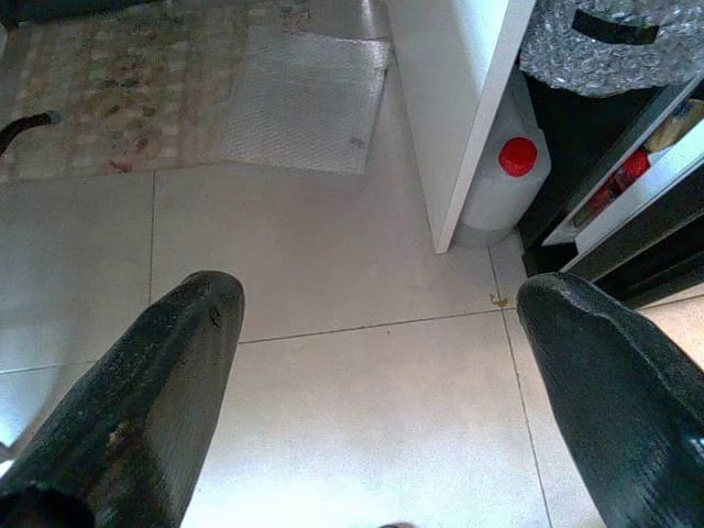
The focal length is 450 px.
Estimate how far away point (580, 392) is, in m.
0.08
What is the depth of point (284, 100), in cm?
83.5
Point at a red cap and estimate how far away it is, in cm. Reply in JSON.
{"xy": [519, 153], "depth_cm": 51.2}
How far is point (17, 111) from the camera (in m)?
0.88
